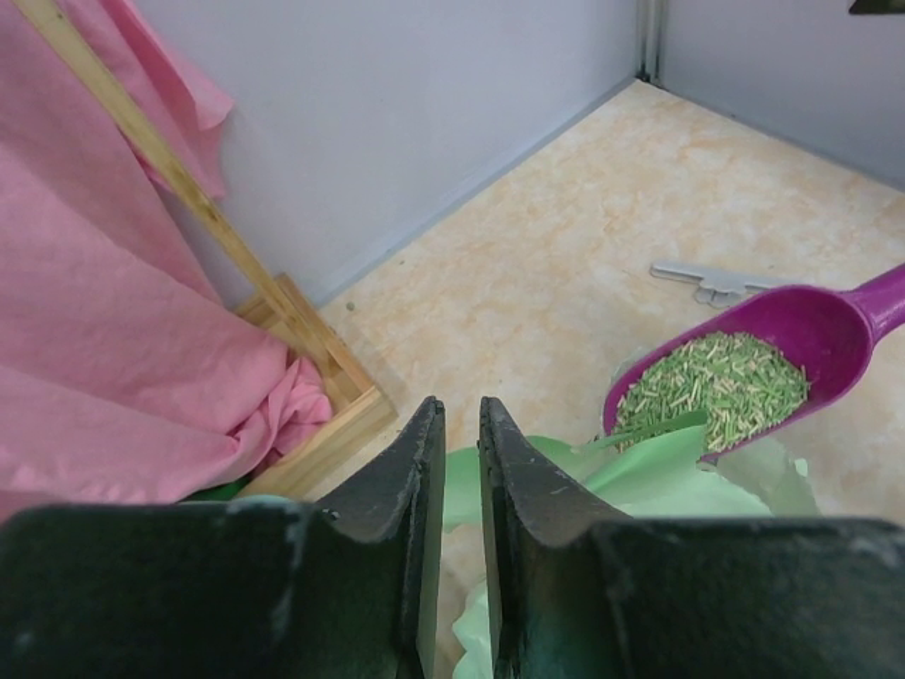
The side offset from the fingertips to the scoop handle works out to 178 millimeters to the right.
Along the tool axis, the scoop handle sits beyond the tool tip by 85 millimeters.
